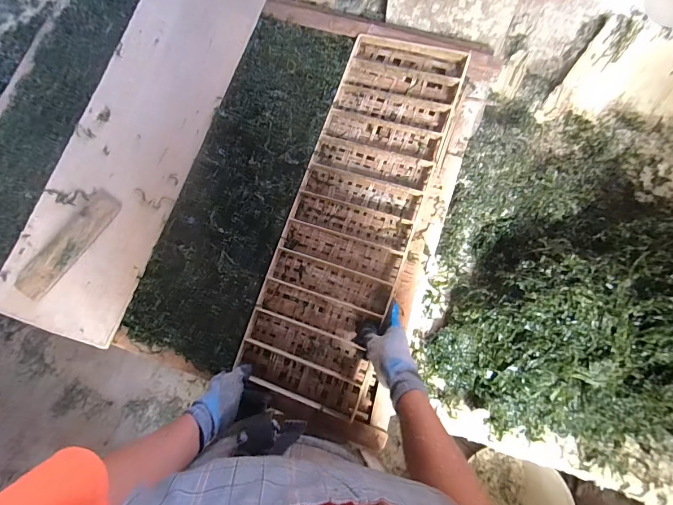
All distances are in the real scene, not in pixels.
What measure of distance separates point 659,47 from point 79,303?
1267mm

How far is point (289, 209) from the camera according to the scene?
653 mm

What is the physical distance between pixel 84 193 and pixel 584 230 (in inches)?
39.68

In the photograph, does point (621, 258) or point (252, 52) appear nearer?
point (621, 258)

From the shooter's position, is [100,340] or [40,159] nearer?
[100,340]

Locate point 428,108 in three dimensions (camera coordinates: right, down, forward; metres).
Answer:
(0.182, -0.285, 0.672)

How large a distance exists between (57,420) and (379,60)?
155.2 cm

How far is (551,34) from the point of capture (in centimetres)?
75.5

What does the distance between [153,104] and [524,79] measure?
83.8 centimetres

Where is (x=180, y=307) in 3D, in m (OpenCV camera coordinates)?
(-0.290, 0.101, 0.629)

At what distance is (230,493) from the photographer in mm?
222

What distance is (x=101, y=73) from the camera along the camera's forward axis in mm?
706

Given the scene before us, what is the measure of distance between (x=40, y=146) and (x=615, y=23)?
1.193 meters

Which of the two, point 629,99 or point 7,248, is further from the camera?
point 629,99

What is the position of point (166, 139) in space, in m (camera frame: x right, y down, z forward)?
(-0.340, -0.227, 0.678)

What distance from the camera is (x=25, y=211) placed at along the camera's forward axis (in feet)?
2.157

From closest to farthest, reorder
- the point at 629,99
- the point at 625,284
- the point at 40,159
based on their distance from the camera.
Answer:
the point at 625,284 < the point at 40,159 < the point at 629,99

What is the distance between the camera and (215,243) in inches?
25.52

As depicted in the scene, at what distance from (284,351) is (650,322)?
638mm

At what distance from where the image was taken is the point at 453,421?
61.9cm

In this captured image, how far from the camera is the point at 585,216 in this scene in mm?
728

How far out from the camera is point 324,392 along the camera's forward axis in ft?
2.041

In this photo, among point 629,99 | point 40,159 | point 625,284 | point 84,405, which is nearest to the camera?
point 625,284
